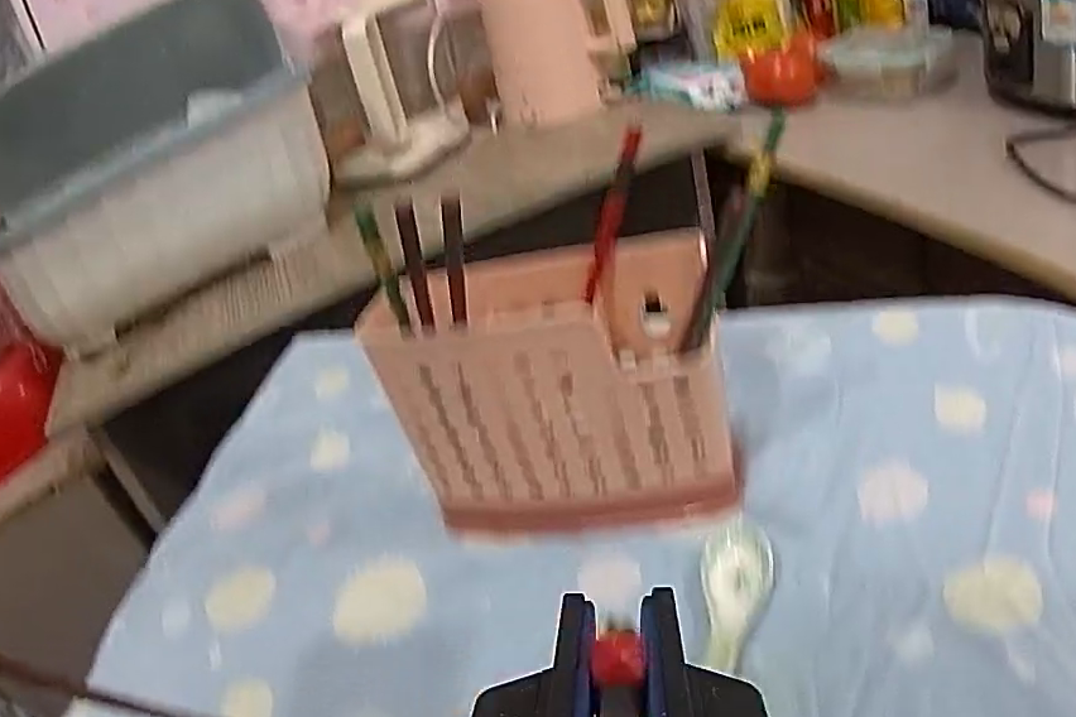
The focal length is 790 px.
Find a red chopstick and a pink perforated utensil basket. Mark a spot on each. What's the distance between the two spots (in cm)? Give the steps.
Red chopstick: at (632, 139), depth ~ 38.2 cm
Pink perforated utensil basket: at (548, 413), depth ~ 40.8 cm
Difference in the image plane ~ 14.6 cm
Depth difference = 40.8 - 38.2 = 2.6 cm
Distance = sqrt(difference in the image plane**2 + depth difference**2) = sqrt(14.6**2 + 2.6**2) = 14.8 cm
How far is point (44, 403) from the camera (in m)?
0.748
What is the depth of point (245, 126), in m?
0.673
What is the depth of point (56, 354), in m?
0.767
